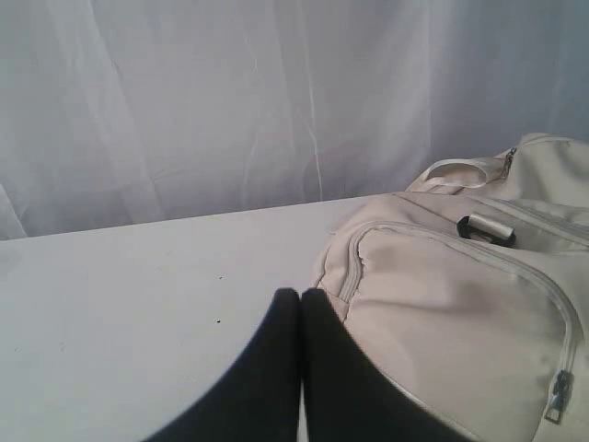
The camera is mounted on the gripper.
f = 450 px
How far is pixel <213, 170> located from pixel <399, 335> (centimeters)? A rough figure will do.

46 centimeters

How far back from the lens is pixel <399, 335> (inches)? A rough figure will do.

17 inches

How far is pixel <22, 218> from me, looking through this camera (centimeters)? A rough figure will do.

82 centimeters

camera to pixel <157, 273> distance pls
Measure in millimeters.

682 millimeters

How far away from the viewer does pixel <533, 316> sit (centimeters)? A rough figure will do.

36 centimeters

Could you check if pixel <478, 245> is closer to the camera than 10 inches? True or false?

false

